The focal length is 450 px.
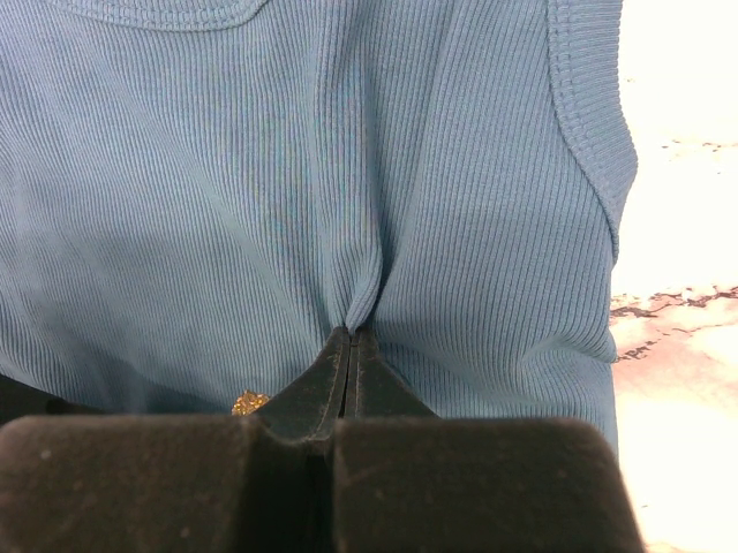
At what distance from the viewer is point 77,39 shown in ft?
0.451

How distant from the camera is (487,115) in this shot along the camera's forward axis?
119 mm

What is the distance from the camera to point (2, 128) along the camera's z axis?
0.499 ft

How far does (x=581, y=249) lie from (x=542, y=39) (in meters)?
0.054

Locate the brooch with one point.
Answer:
(248, 402)

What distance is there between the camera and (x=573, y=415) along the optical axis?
132mm

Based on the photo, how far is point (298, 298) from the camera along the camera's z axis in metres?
0.149

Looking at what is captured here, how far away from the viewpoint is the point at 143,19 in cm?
13.0

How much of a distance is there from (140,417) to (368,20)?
115mm

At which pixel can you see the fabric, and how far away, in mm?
(231,173), 139 mm

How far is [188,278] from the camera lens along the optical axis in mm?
159

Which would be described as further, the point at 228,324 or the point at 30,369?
the point at 30,369

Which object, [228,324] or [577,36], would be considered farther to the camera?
[228,324]

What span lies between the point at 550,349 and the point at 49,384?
0.194 m

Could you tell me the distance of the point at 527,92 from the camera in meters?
0.115

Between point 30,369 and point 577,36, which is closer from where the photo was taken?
point 577,36

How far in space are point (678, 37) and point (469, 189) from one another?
0.059 meters

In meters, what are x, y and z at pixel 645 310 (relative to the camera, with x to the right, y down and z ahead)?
(0.079, 0.009, 0.130)

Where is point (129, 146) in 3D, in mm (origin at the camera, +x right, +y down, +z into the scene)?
(-79, -43, 147)
